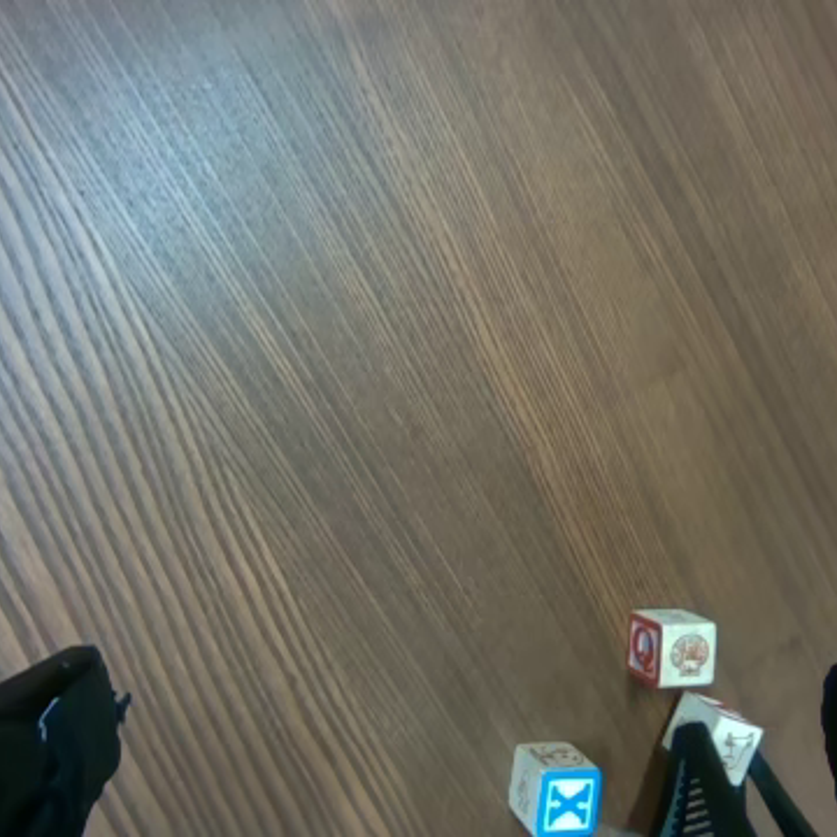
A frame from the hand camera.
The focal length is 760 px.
### Planning a pinch grasp on the horse cube @ 680,631: how wide is it?
[a] 88 mm
[b] 194 mm
[c] 424 mm
[d] 40 mm
d

### Tell me how far it is between the pale cube @ 738,733 and the blue-faced cube @ 556,782.
[a] 94 mm
[b] 51 mm
[c] 174 mm
[d] 28 mm
a

### Estimate the camera's range to the blue-faced cube @ 556,782.
[a] 209 mm
[b] 328 mm
b

